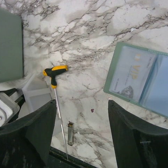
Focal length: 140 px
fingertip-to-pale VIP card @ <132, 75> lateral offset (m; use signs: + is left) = -0.090
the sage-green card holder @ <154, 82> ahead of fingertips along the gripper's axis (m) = 0.078
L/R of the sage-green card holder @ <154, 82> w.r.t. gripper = right
